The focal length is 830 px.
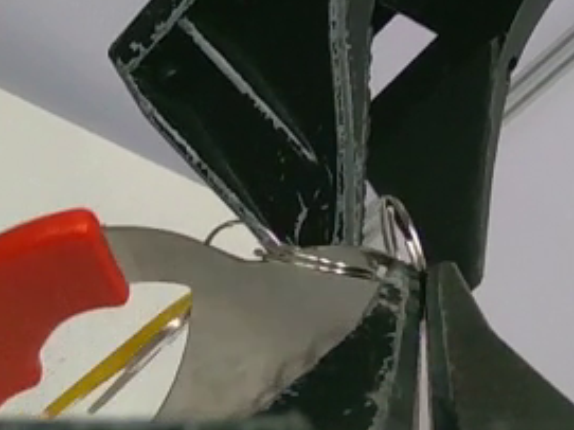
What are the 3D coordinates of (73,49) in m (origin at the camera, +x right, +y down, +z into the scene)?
(-0.211, -0.167, 0.870)

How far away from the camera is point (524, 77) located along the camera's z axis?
0.992 metres

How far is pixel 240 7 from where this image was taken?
0.676ft

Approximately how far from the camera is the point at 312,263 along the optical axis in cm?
17.4

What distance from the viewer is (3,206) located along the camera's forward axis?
2.320 feet

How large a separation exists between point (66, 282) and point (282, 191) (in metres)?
0.052

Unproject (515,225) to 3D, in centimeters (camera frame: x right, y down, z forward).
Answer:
(27.0, 1.3, 95.1)

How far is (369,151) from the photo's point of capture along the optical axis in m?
0.287

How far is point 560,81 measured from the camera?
3.207 ft

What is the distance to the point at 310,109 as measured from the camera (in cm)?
19.8

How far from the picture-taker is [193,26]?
8.02 inches

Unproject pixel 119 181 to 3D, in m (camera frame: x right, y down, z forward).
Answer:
(-0.159, -0.034, 0.844)

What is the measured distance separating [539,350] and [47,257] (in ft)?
2.533

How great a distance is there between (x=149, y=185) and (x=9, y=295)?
696 mm

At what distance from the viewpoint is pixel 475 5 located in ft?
0.879
